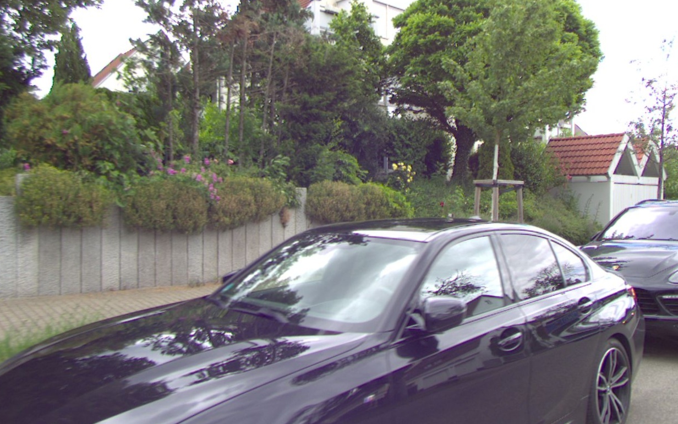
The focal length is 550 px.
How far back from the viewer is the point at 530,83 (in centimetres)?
781

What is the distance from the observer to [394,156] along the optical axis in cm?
1738

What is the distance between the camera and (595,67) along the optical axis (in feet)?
56.8

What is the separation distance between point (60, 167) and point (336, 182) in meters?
4.66

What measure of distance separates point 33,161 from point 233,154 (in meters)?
3.68

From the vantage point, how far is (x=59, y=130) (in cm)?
762

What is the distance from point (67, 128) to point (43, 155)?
2.09 ft

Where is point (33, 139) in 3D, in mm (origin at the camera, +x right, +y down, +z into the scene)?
(-4498, -1028, 7873)

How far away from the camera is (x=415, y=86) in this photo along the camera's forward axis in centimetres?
1678

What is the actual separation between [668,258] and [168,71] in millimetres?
7507

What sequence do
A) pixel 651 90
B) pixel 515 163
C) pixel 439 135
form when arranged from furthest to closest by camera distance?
pixel 439 135
pixel 515 163
pixel 651 90

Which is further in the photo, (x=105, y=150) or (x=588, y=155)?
(x=588, y=155)

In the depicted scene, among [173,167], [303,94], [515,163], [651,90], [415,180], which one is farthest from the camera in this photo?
[515,163]

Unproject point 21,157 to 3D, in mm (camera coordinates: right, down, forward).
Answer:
(-5067, -828, 8526)

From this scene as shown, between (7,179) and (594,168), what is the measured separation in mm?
17504

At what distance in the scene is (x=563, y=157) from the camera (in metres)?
21.0

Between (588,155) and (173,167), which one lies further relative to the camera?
(588,155)

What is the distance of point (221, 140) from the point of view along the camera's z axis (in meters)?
9.89

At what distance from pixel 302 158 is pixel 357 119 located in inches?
236

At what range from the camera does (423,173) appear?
17.9 m

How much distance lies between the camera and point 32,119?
7632 millimetres

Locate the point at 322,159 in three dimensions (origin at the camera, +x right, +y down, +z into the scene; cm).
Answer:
(-34, -98, 1068)
